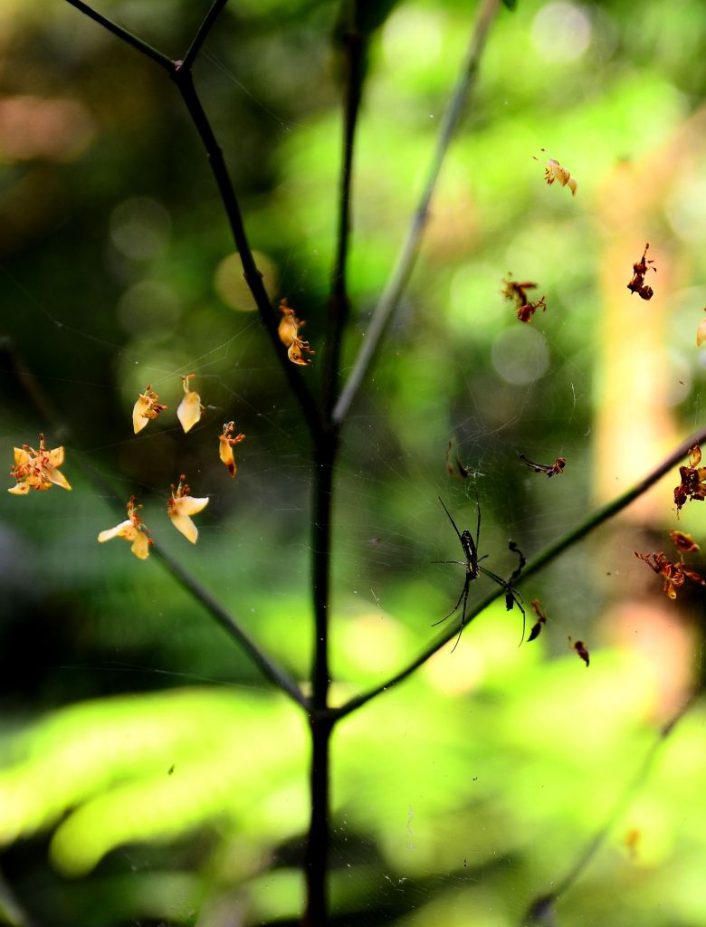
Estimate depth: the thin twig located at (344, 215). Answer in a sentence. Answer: The camera is 53 cm from the thin twig located at (344, 215).
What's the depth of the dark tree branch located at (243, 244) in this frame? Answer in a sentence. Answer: I'd estimate 47 cm.
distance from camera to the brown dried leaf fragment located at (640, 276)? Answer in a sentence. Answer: I'd say 50 cm.
